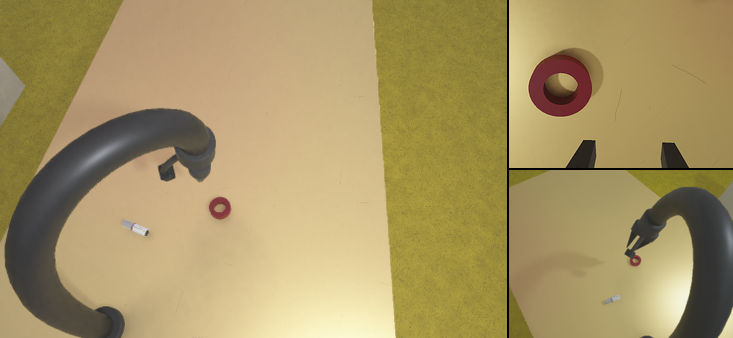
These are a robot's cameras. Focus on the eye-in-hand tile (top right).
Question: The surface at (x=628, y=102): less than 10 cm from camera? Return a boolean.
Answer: False

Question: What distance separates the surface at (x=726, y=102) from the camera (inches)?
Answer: 11.2 in

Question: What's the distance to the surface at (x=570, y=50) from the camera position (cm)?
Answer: 22.0 cm

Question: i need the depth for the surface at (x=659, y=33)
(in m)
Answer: 0.233 m

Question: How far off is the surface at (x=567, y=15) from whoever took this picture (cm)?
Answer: 20.8 cm

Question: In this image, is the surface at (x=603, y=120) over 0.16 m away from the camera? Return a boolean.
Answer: True

